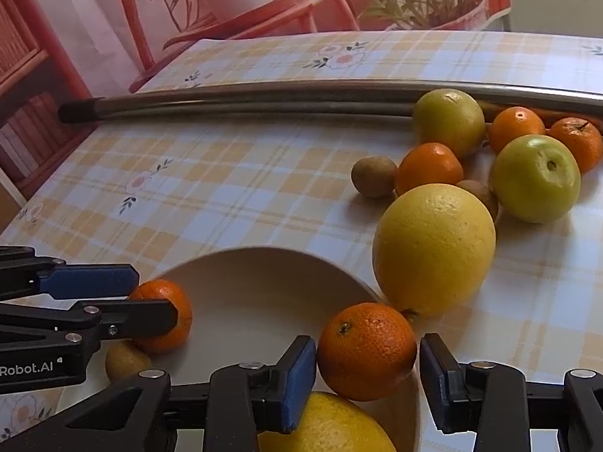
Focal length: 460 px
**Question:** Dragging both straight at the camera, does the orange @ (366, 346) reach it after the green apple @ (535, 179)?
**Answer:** No

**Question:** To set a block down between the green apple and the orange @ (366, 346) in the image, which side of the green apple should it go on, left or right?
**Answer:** Left

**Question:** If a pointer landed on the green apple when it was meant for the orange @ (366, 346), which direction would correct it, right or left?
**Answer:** Left

